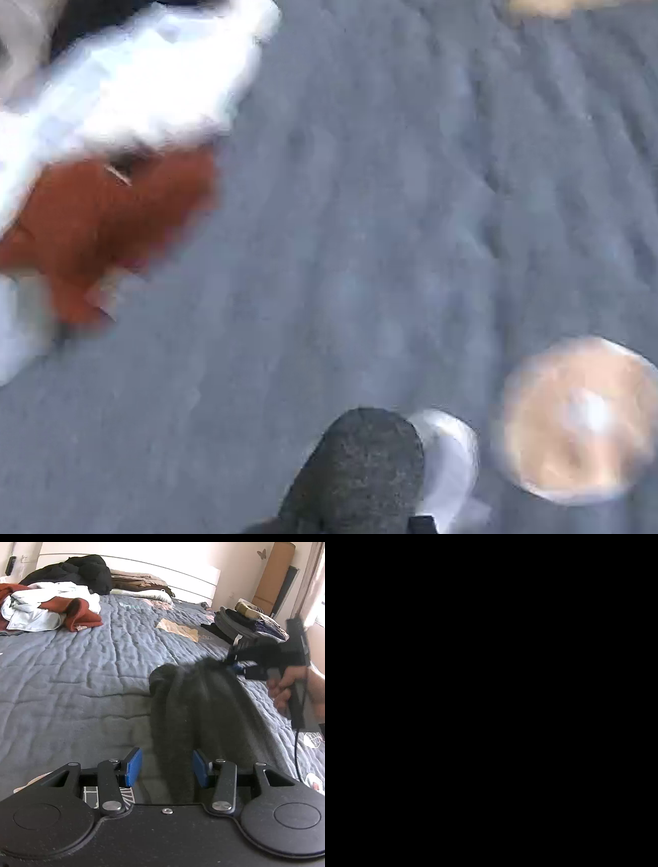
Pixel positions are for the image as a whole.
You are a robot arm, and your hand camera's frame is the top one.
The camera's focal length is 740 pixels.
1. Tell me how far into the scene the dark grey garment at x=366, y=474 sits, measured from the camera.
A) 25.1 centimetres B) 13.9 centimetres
B) 13.9 centimetres
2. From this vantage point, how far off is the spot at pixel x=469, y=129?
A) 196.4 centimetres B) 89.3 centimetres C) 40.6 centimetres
C) 40.6 centimetres
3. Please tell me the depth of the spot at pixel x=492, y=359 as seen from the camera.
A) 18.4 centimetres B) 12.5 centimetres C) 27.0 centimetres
C) 27.0 centimetres
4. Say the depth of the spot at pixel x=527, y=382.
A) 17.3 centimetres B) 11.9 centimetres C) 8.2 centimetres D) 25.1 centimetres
D) 25.1 centimetres
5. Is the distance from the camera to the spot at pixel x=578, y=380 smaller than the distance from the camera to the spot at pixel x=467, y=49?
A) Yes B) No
A) Yes
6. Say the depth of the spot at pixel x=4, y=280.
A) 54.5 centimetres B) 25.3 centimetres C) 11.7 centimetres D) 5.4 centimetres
A) 54.5 centimetres
